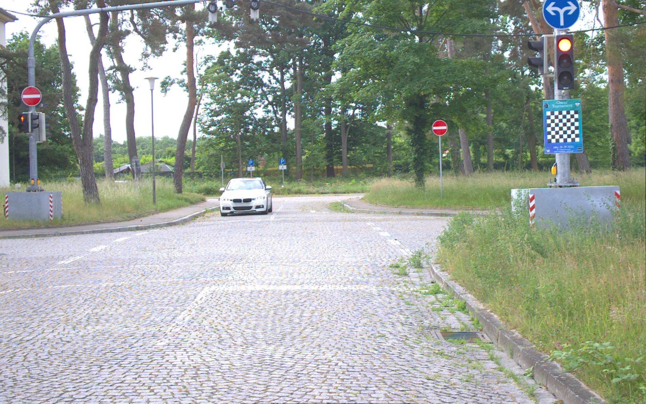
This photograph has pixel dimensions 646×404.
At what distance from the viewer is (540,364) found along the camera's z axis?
357 inches

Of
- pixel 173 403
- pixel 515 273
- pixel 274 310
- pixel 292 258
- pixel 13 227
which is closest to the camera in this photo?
pixel 173 403

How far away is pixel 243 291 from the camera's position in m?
14.7

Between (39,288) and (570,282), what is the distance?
28.0ft

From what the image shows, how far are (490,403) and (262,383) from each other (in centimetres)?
163

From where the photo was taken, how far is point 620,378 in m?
7.30

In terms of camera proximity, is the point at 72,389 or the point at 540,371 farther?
the point at 540,371

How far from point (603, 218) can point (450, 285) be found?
275 centimetres

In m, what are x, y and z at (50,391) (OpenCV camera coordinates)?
(-1.90, 1.34, 8.08)

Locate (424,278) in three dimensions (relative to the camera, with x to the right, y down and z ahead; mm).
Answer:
(1495, 1157, 16636)

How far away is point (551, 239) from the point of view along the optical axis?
14736 mm

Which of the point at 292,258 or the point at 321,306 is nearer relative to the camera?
the point at 321,306

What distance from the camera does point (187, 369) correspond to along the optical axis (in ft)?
28.9

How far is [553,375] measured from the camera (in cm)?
860

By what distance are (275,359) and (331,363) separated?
0.45 metres

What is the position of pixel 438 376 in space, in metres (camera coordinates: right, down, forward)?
(0.89, 1.34, 8.73)

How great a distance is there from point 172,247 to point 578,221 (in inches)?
437

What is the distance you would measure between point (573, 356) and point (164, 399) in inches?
109

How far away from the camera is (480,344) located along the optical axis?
1097 cm

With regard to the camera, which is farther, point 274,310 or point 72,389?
point 274,310

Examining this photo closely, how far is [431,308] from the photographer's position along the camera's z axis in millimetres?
13149

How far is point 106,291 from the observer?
1528 cm

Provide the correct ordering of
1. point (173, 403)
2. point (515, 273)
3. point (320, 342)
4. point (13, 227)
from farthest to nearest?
1. point (13, 227)
2. point (515, 273)
3. point (320, 342)
4. point (173, 403)
